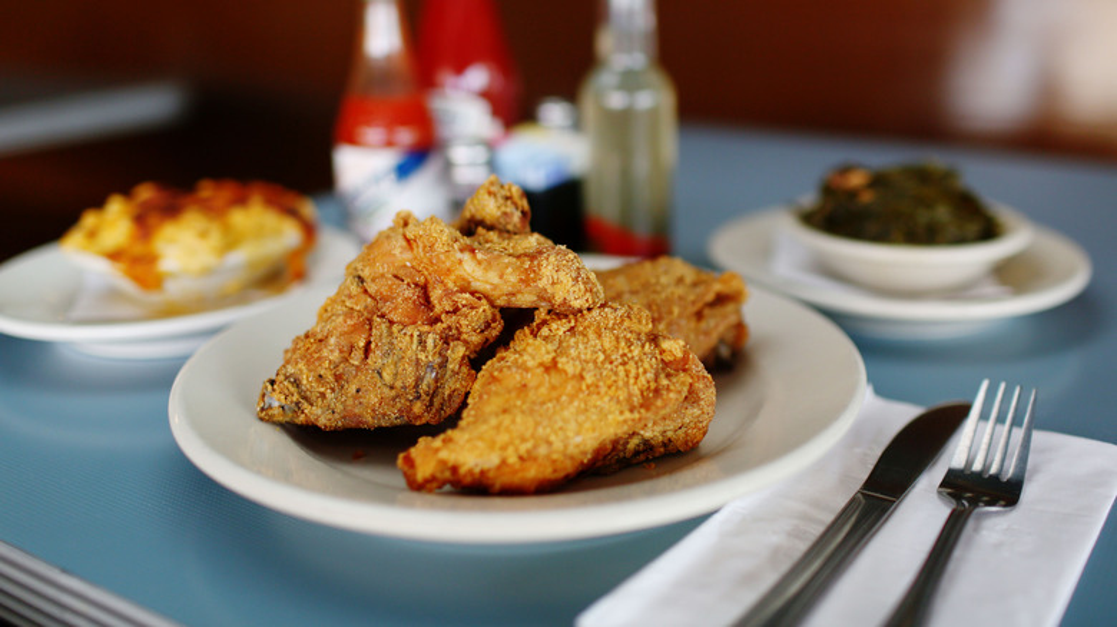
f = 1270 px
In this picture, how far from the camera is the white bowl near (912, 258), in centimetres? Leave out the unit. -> 67.0
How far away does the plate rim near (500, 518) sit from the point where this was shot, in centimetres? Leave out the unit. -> 40.9
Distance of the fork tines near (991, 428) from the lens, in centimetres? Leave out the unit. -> 49.8
